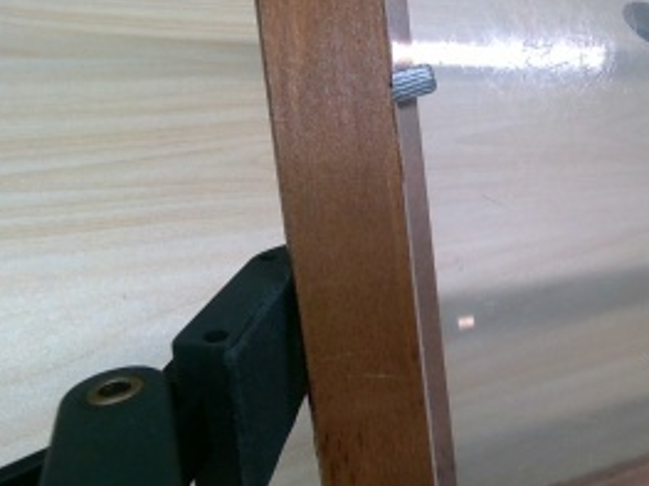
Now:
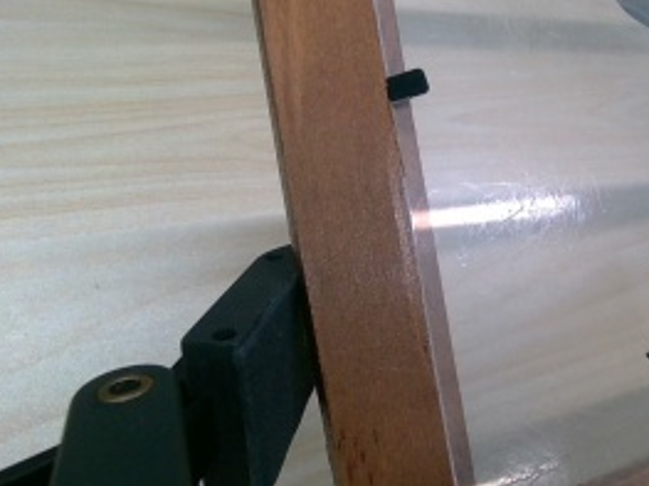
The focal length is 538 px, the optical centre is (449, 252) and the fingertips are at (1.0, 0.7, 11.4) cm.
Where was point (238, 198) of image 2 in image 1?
[253, 216]
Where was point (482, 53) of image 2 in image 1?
[489, 77]
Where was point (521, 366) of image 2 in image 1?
[516, 375]
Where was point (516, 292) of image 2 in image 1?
[517, 303]
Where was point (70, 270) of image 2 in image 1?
[101, 281]
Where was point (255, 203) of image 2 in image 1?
[269, 220]
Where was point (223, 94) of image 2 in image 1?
[244, 120]
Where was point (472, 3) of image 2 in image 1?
[482, 29]
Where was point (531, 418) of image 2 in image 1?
[522, 424]
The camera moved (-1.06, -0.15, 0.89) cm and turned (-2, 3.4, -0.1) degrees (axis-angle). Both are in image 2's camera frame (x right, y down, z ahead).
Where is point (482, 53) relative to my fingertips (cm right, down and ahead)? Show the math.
Match in image 1: (489, 77)
Lens distortion: small
Without the rotation = (489, 77) rotated by (2, -3.4, 0.1) degrees = (458, 57)
Shift in x = 458 - 482 = -24 px
Pixels from centre = 458 - 449 = 9 px
Depth = (focal length * move right - pixels from centre * move ahead) / shift = (538 * (-1.06) - 9 * 0.89) / (-24) = (-570.28 - 8.01) / (-24) = -578.29 / (-24) = 24.1 cm
Right of the camera = (x - centre x) * depth / focal length = (482 - 449) * 24.1 / 538 = 1.5 cm
Down from the camera = (y - centre y) * depth / focal length = (53 - 252) * 24.1 / 538 = -8.9 cm
Offset = (right, down, depth) - fingertips = (1.5, -8.9, 24.1) - (1.0, 0.7, 11.4) = (0.5, -9.6, 12.7) cm
Is that point where the fingertips would close? no
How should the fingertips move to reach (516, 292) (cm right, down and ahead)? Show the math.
Match in image 1: (517, 303)
Lens distortion: small
Without the rotation = (517, 303) rotated by (2, -3.4, 0.1) degrees = (485, 284)
Shift in x = 485 - 516 = -31 px
Pixels from centre = 485 - 449 = 36 px
Depth = (focal length * move right - pixels from centre * move ahead) / shift = (538 * (-1.06) - 36 * 0.89) / (-31) = (-570.28 - 32.04) / (-31) = -602.32 / (-31) = 19.4 cm
Right of the camera = (x - centre x) * depth / focal length = (516 - 449) * 19.4 / 538 = 2.4 cm
Down from the camera = (y - centre y) * depth / focal length = (292 - 252) * 19.4 / 538 = 1.4 cm
Offset = (right, down, depth) - fingertips = (2.4, 1.4, 19.4) - (1.0, 0.7, 11.4) = (1.4, 0.7, 8.0) cm
Is that point where the fingertips would close? no
